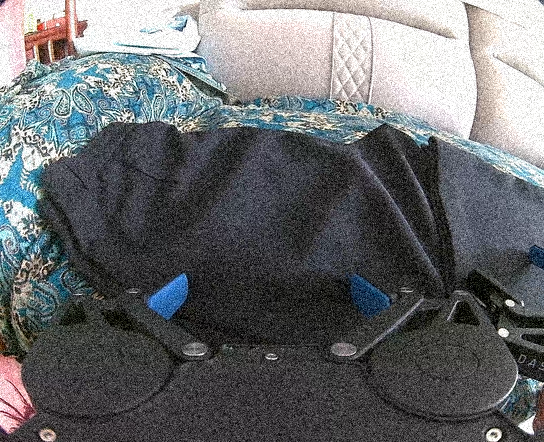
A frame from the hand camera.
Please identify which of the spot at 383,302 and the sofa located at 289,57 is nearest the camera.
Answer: the spot at 383,302
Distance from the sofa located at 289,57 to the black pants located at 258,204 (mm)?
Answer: 415 millimeters
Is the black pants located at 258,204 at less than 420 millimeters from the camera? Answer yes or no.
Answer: yes
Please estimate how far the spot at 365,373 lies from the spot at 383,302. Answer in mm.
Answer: 51 millimeters
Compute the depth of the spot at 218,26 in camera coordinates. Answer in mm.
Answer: 463 millimeters
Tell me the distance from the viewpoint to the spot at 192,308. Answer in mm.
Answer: 139 millimeters
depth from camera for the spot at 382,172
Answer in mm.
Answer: 215 millimeters
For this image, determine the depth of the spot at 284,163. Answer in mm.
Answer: 224 millimeters
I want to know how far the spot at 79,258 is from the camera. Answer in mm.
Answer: 158 millimeters
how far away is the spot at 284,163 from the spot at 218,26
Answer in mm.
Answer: 481 millimeters
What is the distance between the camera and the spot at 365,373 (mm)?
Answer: 50 millimeters
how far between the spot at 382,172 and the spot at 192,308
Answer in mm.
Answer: 192 millimeters
